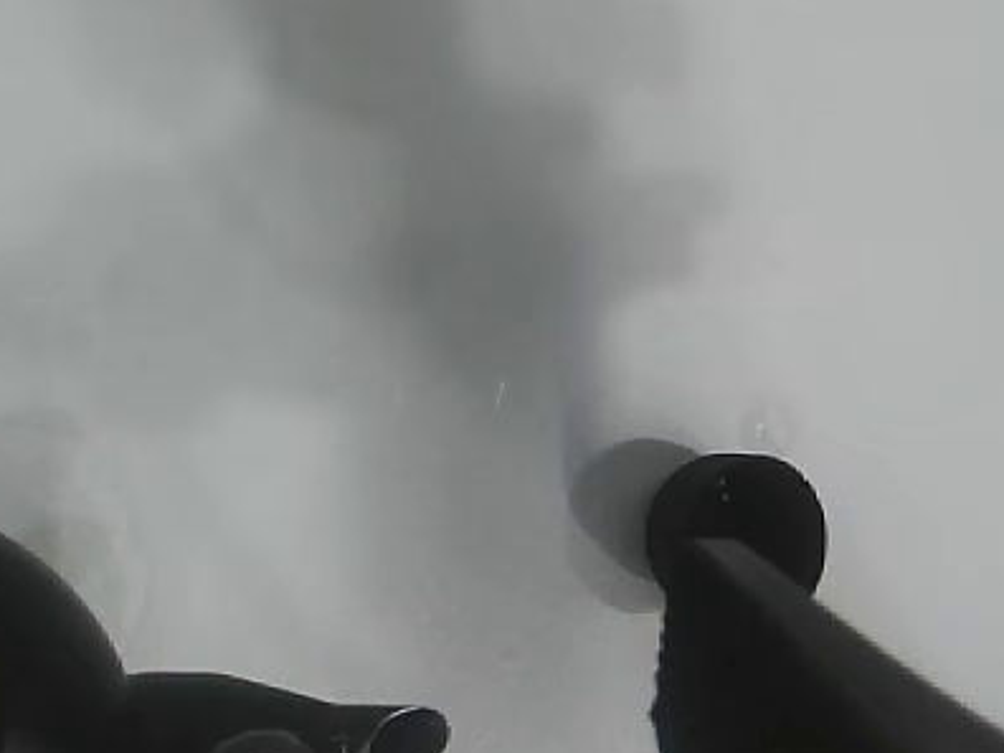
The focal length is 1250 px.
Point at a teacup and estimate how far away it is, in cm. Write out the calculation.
Location: (736, 518)
Edge pixels: (644, 525), (824, 522)
Apparent size = sqrt((824 - 644)^2 + (525 - 522)^2) = 180 px
Actual size: about 5.5 cm
Depth = focal length * actual size / apparent size = 1250 * 5.5 / 180 = 38.2 cm
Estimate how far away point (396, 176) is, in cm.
35.3
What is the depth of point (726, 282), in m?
0.40
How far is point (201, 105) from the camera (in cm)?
33.1
